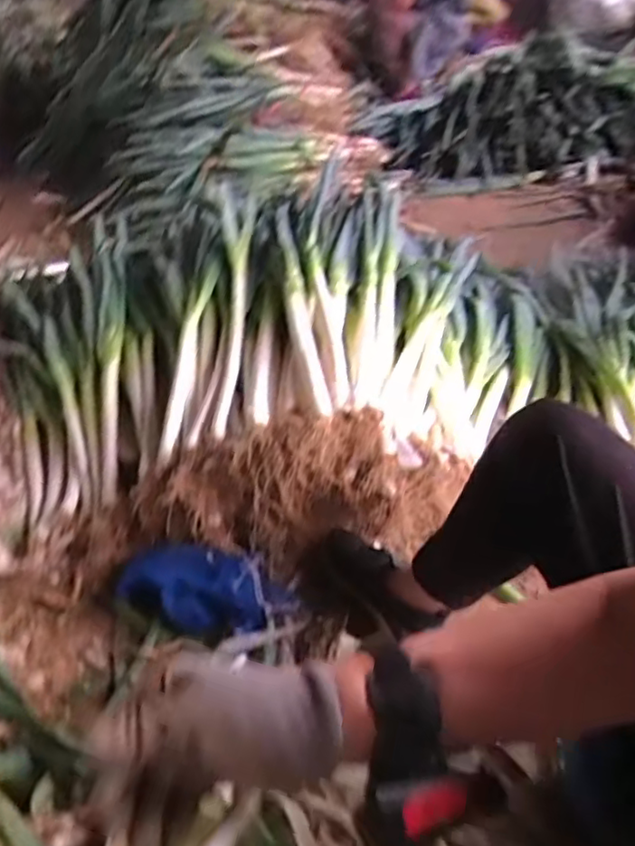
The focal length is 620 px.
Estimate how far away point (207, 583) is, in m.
0.89
